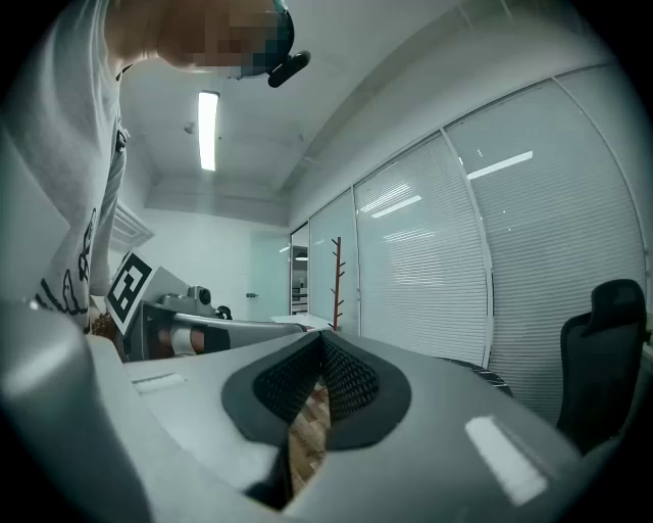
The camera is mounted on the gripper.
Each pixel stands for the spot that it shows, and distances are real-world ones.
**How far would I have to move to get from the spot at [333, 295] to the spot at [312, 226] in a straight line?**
about 1.38 meters

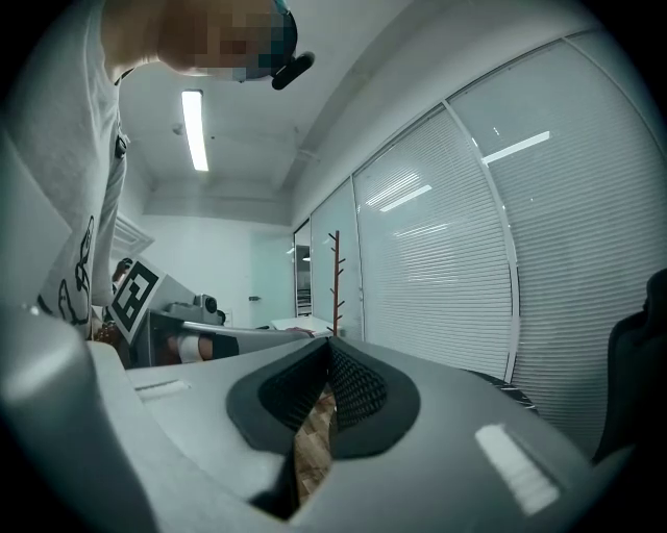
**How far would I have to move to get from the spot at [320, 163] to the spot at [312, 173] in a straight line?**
about 0.34 meters

